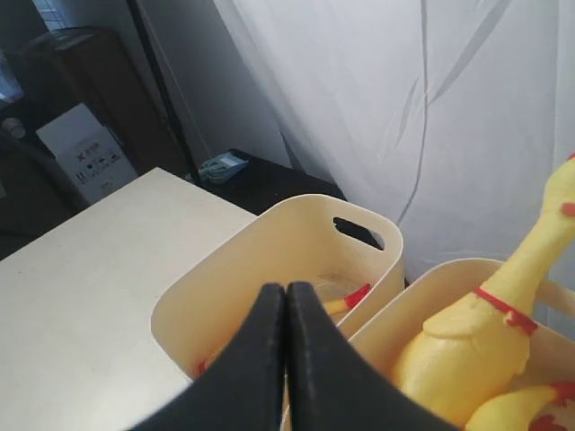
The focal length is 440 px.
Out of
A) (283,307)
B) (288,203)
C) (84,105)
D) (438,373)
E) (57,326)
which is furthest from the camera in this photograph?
(84,105)

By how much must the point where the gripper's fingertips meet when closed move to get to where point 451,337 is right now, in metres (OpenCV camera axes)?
(0.128, 0.076, 0.223)

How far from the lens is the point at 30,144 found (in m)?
1.706

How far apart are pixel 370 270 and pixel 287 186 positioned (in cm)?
69.1

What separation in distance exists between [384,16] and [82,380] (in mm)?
599

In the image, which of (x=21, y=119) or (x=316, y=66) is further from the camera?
(x=21, y=119)

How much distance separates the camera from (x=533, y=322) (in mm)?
346

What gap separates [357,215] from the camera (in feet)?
1.640

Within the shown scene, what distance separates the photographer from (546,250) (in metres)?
0.349

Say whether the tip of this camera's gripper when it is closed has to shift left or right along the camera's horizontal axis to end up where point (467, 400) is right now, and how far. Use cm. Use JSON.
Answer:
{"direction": "right", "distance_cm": 13.4}

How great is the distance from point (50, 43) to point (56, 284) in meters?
1.532

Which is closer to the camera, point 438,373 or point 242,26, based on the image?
point 438,373

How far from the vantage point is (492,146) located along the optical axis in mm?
532

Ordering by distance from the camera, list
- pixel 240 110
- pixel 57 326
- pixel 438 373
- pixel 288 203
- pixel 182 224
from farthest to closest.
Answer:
pixel 240 110 → pixel 182 224 → pixel 57 326 → pixel 288 203 → pixel 438 373

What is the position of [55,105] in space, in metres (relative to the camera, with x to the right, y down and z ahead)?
(-1.018, -0.401, 1.970)

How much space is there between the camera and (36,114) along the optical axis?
1945 millimetres

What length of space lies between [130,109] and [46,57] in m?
0.361

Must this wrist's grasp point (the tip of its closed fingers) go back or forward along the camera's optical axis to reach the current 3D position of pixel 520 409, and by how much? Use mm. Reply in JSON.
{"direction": "forward", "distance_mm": 205}

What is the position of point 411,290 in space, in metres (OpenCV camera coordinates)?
(0.110, 0.082, 0.387)

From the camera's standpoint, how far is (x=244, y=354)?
0.081 m

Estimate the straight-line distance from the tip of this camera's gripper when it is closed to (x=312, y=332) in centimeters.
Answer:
3.3

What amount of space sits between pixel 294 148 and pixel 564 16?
2.765ft

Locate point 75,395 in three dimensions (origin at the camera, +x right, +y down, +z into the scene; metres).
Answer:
(-0.266, 0.253, 0.567)

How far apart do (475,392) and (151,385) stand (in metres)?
0.387

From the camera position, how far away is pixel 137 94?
1.928m

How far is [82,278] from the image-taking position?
0.768m
